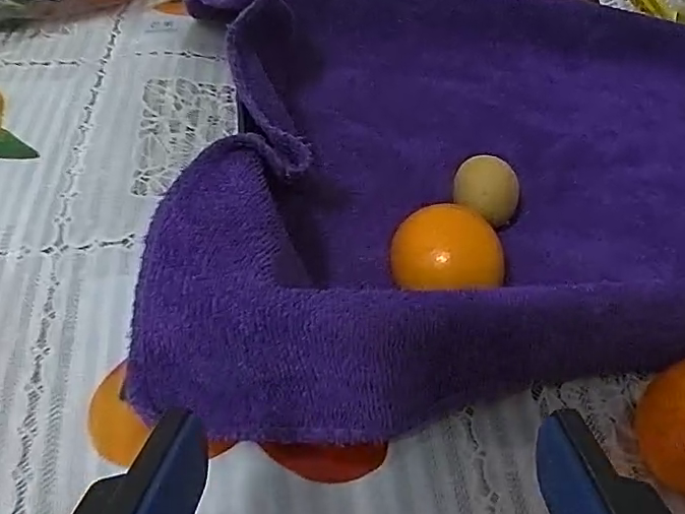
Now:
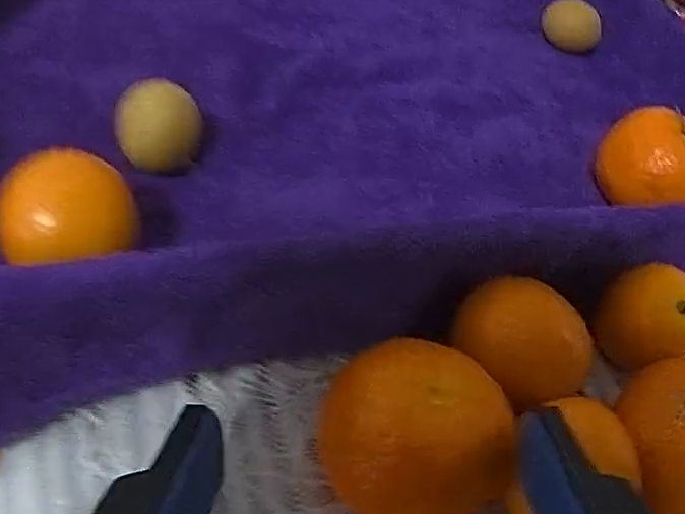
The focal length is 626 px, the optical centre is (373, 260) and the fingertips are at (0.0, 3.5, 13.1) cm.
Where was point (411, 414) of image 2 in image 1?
out of view
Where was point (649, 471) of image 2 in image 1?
out of view
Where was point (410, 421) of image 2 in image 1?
out of view
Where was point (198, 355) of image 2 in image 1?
[556, 368]
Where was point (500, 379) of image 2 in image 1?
out of view
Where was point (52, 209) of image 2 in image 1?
[446, 248]
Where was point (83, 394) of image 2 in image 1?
[468, 396]
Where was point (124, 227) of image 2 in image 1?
[498, 266]
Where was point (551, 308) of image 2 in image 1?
out of view
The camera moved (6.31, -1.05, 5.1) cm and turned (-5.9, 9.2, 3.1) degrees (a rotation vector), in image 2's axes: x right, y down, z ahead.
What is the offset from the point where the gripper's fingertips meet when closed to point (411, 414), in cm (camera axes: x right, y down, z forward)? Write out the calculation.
In image 1: out of view, so can't triangulate
Depth: about 11.7 cm
Right of the camera = (x - centre x) * depth / focal length = (411 - 373) * 11.7 / 626 = 0.7 cm
Down from the camera = (y - centre y) * depth / focal length = (414 - 260) * 11.7 / 626 = 2.9 cm
From the fingertips = (right, down, depth) - fingertips = (0.7, 2.9, 11.7) - (0.0, 3.5, 13.1) = (0.7, -0.6, -1.4) cm
Would closing now pinch that exact spot? yes
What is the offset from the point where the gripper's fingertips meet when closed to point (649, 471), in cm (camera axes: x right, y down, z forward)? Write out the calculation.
In image 1: out of view, so can't triangulate
Depth: about 13.2 cm
Right of the camera: about 6.6 cm
Down from the camera: about 5.0 cm
From the fingertips = (right, down, depth) - fingertips = (6.6, 5.0, 13.2) - (0.0, 3.5, 13.1) = (6.6, 1.5, 0.1) cm
Would closing now pinch that exact spot? no
